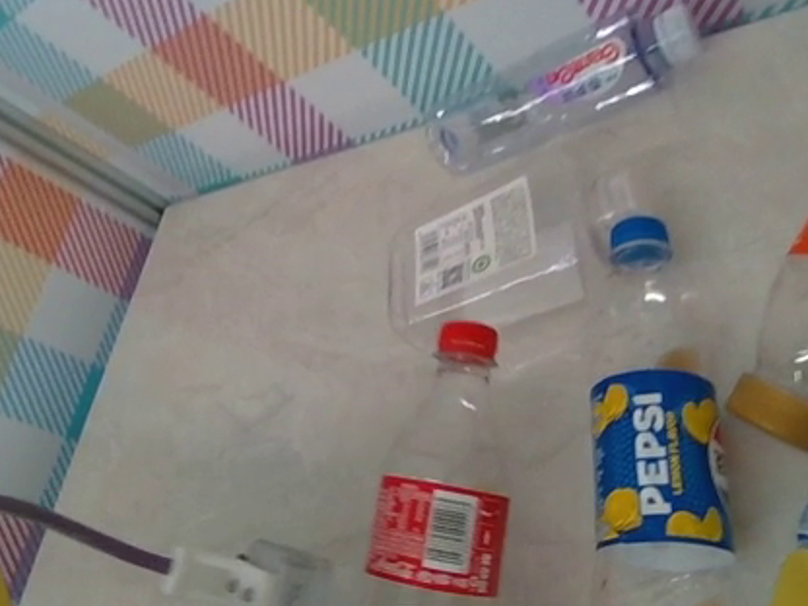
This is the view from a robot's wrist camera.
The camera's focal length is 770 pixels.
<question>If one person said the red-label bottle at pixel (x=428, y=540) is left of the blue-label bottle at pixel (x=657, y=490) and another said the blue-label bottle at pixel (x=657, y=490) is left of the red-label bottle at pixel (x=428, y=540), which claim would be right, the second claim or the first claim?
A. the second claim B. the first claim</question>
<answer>B</answer>
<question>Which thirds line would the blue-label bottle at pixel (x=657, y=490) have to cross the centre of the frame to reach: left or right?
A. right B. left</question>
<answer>B</answer>
